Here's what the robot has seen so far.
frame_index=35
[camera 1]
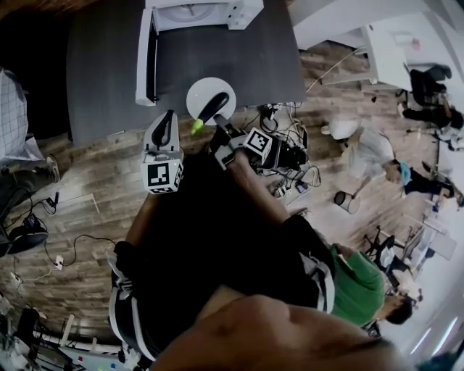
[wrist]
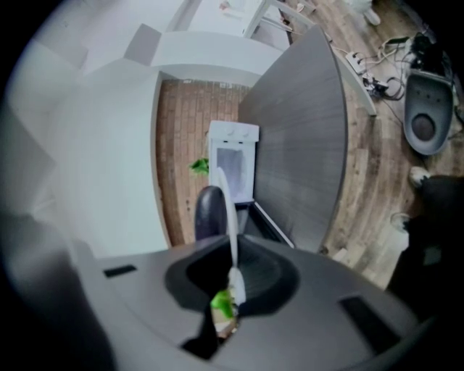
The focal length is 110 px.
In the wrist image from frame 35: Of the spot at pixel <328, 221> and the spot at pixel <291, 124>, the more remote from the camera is the spot at pixel <291, 124>.
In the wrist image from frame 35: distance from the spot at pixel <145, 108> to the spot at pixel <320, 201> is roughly 106.2 cm
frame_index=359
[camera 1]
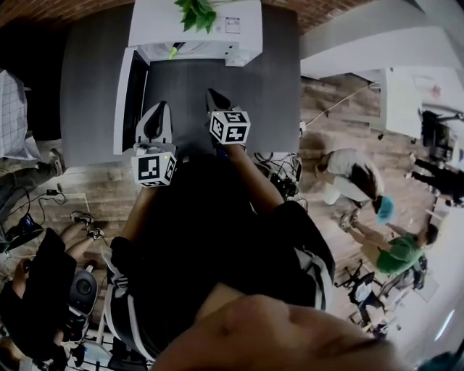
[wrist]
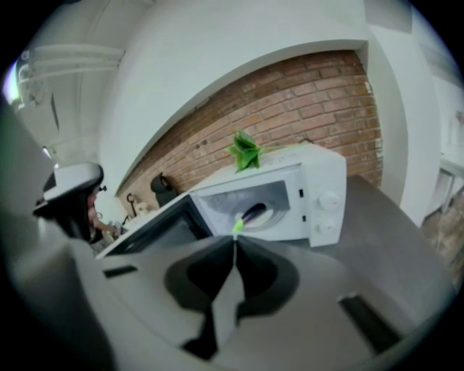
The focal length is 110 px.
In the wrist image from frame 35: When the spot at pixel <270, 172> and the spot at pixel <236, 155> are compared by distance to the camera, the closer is the spot at pixel <270, 172>.
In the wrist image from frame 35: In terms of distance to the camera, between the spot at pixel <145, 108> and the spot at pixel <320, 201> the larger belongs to the spot at pixel <145, 108>.
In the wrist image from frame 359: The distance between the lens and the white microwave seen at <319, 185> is 17.8 cm.
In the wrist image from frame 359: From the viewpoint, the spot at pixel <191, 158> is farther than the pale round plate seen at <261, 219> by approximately 40.1 cm.
